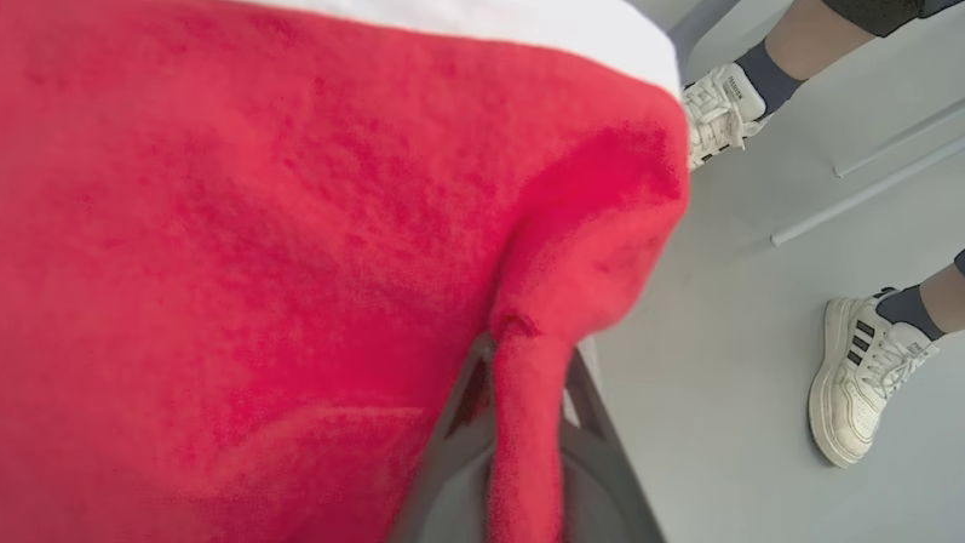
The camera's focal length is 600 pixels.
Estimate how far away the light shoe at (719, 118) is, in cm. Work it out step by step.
Physical span ≈ 9.5 cm
Edge pixels: (701, 77), (732, 146)
Span in the image = √((732 - 701)² + (146 - 77)²) = 76 px
Depth = focal length · physical span / span in the image = 600 · 9.5 / 76 = 75.0 cm
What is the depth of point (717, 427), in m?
0.860
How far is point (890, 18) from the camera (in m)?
0.571
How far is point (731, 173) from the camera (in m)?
1.021
